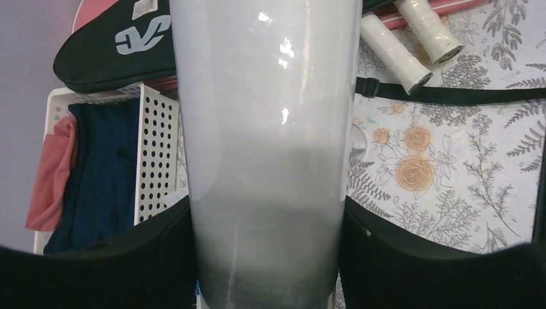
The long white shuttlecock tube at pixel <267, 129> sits 7.5 centimeters from the gripper's fingertips.
